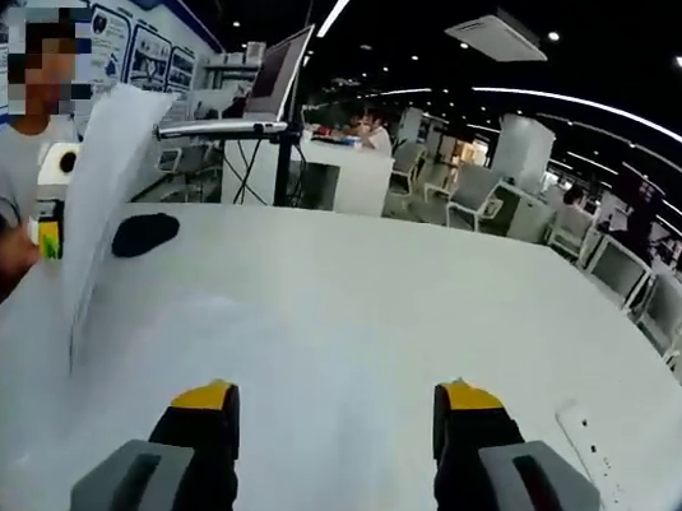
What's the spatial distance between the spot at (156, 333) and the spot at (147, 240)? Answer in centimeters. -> about 15.7 centimeters
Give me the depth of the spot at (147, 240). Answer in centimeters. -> about 27.5 centimeters
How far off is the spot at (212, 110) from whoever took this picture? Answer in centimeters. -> about 275.2 centimeters
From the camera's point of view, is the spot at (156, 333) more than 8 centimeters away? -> yes
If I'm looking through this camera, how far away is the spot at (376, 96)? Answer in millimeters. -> about 5055 millimeters
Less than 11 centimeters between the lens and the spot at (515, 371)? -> no
